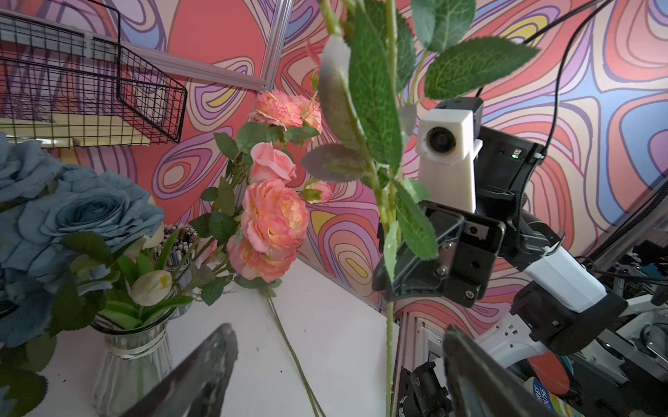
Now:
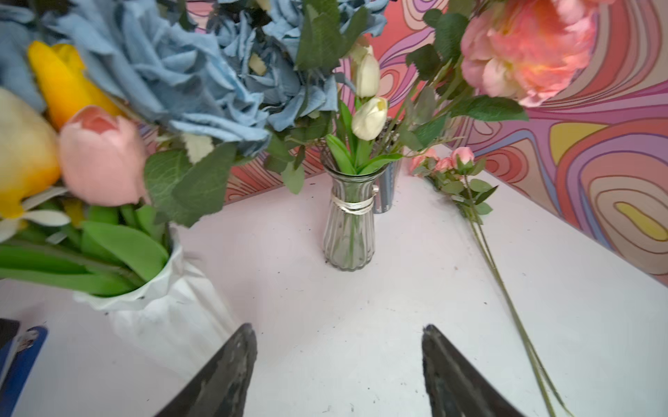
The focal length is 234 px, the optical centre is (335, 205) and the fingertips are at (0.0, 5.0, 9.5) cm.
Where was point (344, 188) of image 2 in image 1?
[125, 338]
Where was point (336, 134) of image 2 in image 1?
[112, 300]
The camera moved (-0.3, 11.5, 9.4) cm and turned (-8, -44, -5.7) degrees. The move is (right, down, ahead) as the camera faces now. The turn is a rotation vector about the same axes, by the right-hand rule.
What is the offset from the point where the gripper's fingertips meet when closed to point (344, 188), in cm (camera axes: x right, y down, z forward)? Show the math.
Same point in image 1: (125, 338)
Lens distortion: small, but non-square pixels can throw off triangulation
Depth by eye ≈ 32.6 cm
Right of the camera ≈ 1.3 cm
Down from the camera ≈ -2.2 cm
From the fingertips = (right, down, depth) - fingertips = (1.3, -2.2, 32.6) - (0.0, 5.0, 9.5) = (1.3, -7.2, 23.1) cm
If I closed now, would that point be between the fingertips? no
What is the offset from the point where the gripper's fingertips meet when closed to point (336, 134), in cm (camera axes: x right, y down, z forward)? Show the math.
Same point in image 1: (112, 300)
Lens distortion: small, but non-square pixels can throw off triangulation
Depth by eye ≈ 28.6 cm
Right of the camera ≈ 0.1 cm
Down from the camera ≈ -8.1 cm
From the fingertips = (right, down, depth) - fingertips = (0.1, -8.1, 28.6) - (0.0, 5.0, 9.5) = (0.1, -13.1, 19.1) cm
If I closed now, would that point be between the fingertips? no
